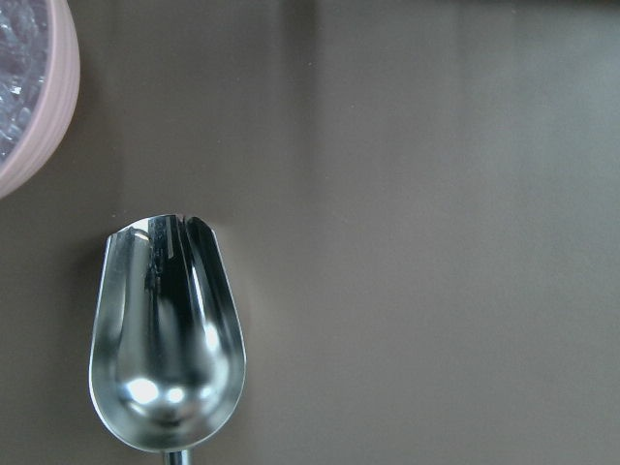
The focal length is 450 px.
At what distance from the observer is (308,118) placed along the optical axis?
31.2cm

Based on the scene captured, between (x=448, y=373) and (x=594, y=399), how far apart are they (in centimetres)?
11.2

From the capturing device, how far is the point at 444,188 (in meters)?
0.317

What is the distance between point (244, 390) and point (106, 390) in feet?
0.299

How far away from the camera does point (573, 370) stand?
32.7 centimetres

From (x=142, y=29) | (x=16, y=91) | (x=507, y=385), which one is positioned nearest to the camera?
(x=16, y=91)

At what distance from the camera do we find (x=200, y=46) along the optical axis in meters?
0.307

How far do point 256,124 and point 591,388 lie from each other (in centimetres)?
31.0

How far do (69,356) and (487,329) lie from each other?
0.975 feet

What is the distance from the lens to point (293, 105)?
311 mm

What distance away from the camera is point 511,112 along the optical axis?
12.46 inches

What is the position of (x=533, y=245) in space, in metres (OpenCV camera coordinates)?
(0.159, 0.010, 0.321)

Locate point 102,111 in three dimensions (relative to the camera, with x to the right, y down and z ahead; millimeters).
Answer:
(-143, -82, 306)

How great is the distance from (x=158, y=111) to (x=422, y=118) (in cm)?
18.3

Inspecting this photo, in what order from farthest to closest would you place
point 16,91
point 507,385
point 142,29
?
point 507,385 > point 142,29 > point 16,91

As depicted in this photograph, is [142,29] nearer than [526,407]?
Yes

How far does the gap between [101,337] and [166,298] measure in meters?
0.045

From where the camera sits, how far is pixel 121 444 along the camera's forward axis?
12.48 inches

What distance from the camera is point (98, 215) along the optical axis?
30.9cm

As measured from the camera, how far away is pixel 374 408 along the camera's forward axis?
1.058 feet

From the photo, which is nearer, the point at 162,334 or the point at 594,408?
the point at 162,334

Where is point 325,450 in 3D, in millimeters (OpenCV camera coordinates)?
(10, 159, 323)

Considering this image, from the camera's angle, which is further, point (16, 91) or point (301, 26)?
point (301, 26)
